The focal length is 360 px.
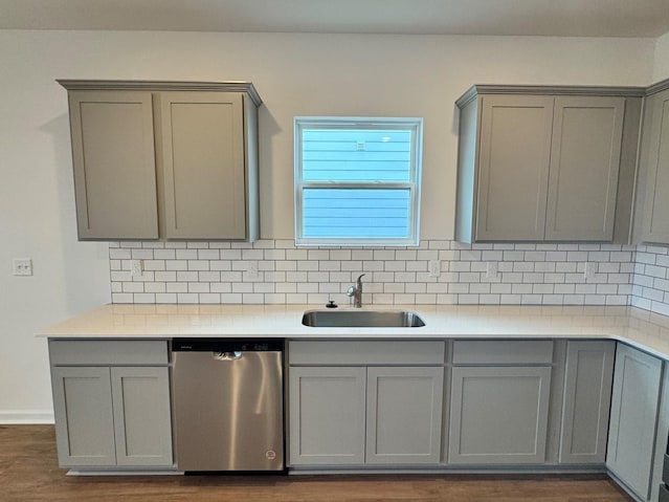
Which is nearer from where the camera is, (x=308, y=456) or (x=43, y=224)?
(x=308, y=456)

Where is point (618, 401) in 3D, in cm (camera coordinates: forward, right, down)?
(201, 159, 84)

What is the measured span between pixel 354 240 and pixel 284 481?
5.17 feet

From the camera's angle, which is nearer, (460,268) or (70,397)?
(70,397)

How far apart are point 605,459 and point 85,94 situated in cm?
372

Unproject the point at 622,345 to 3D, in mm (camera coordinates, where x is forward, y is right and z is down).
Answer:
(1984, 1592, 521)

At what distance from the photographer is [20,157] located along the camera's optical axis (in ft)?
8.10

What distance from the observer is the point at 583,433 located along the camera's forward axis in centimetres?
208

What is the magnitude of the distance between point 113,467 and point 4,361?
4.25 feet

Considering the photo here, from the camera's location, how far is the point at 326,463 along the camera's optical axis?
6.88ft

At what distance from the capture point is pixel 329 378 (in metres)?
2.04

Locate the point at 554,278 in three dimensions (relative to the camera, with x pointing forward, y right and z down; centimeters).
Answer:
(261, 160, 20)

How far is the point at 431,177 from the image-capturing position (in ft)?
8.33

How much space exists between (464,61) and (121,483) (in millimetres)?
3420

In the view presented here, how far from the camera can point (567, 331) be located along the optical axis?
2014 millimetres

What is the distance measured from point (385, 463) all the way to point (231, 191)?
1.87 metres

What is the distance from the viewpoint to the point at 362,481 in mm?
2113

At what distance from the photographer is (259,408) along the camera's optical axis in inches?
79.8

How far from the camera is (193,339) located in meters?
1.97

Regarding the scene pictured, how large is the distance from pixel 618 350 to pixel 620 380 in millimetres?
165

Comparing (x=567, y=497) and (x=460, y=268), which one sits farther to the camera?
(x=460, y=268)
